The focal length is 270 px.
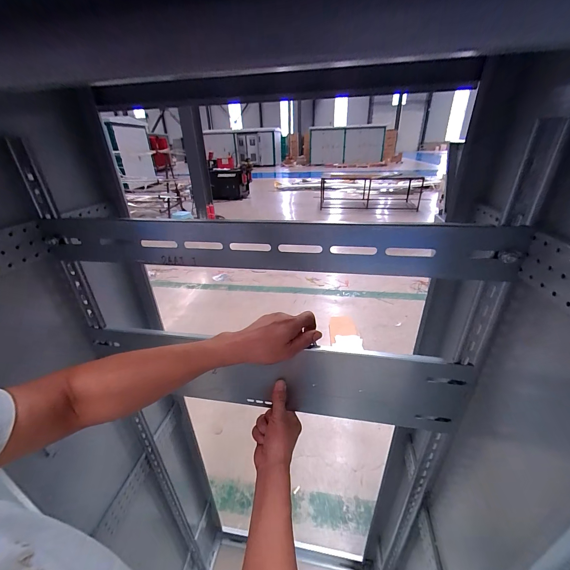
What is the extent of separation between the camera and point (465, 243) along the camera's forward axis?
33.0 cm

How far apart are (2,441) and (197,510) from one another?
4.000 ft

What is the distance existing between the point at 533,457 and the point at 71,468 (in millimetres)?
810

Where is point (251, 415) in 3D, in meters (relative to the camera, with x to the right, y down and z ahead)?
(-0.208, 0.820, 1.700)

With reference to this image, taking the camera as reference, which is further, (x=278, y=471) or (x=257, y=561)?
(x=278, y=471)

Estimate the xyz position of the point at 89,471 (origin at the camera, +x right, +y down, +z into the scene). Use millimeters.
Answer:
(-400, 381, 556)

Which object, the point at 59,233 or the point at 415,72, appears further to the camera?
the point at 59,233

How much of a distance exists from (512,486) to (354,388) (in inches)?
12.40

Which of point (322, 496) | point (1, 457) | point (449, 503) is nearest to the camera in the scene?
point (1, 457)

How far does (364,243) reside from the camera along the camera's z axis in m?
0.351

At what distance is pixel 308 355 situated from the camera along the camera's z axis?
45.8 centimetres

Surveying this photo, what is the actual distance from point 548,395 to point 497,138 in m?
0.383

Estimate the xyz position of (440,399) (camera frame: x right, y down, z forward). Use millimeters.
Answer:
(259, 192, 452)

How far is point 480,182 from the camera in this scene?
0.441 metres

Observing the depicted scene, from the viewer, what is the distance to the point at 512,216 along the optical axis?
31.1cm

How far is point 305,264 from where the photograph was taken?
0.379 meters

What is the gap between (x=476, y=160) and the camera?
430mm

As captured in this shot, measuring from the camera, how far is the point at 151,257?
0.415 meters

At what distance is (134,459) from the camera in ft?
2.257

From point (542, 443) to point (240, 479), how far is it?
1464mm

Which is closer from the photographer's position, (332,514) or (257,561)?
(257,561)

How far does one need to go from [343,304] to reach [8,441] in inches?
103.02

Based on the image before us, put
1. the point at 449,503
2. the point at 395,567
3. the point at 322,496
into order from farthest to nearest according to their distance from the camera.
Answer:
the point at 322,496
the point at 395,567
the point at 449,503
